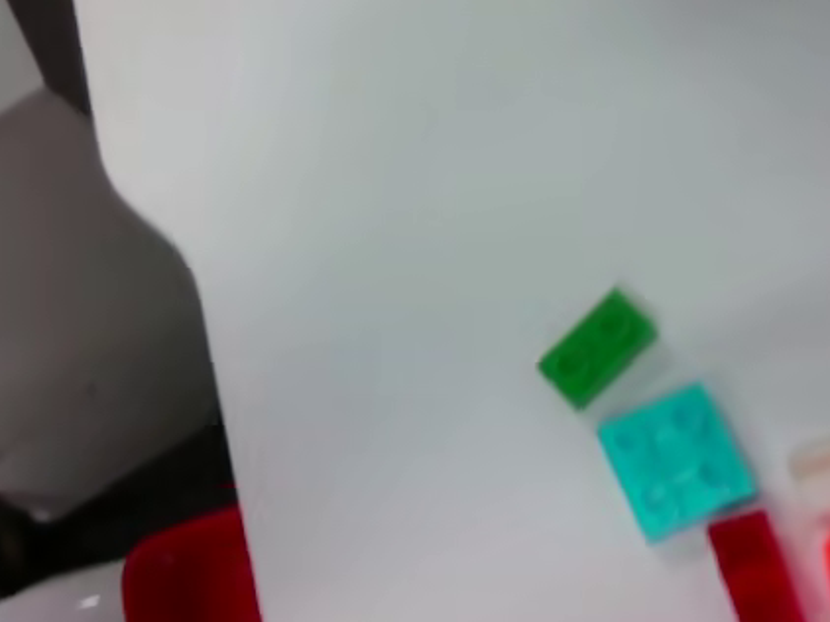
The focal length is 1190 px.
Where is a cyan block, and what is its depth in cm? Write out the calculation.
Location: (675, 463)
Opposite edges: (651, 402), (704, 520)
Size in pixels = √((704 − 651)² + (520 − 402)²) = 129 px
Actual size ≈ 3.3 cm
Depth = focal length × actual size / size in pixels = 1190 × 3.3 / 129 = 30.4 cm
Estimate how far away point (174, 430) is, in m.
1.01
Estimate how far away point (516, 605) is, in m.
0.31
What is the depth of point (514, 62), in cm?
37.9
